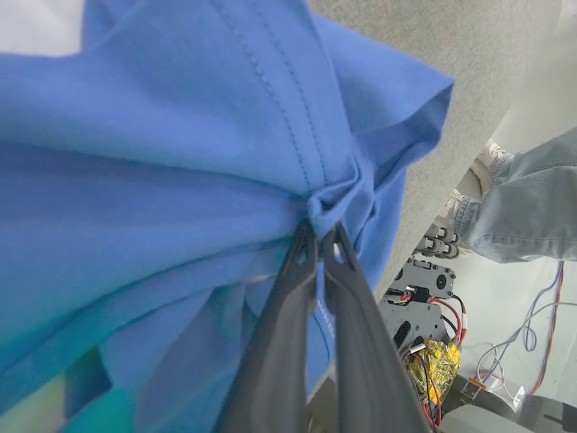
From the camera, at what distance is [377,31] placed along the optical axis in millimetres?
177

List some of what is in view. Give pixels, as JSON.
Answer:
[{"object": "blue sleeve", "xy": [135, 150]}]

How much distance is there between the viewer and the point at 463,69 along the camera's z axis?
0.736 ft

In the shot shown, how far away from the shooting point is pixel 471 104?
9.27 inches

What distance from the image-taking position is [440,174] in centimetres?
22.3

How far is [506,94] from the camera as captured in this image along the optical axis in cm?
25.6
